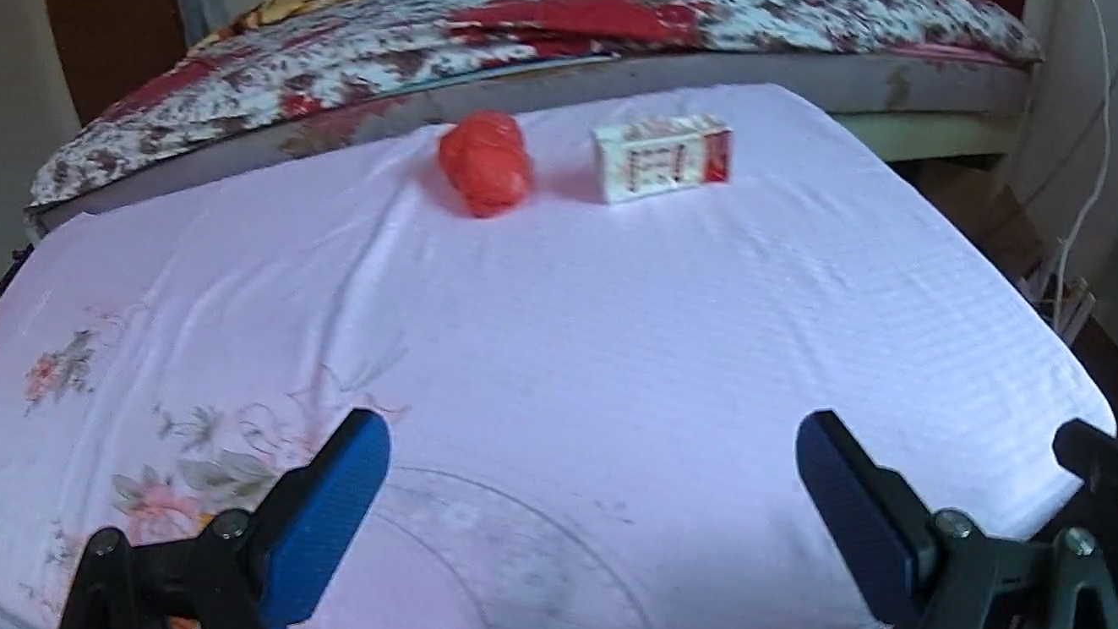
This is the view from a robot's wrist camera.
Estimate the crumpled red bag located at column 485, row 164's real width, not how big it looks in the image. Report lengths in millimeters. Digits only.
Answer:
73
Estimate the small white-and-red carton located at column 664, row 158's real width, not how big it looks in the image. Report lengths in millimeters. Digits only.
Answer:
58
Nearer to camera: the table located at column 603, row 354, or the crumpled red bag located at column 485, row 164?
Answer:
table
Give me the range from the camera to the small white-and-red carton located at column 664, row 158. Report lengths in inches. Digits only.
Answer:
15.6
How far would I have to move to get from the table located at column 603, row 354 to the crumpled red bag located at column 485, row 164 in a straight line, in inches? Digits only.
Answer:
7.5
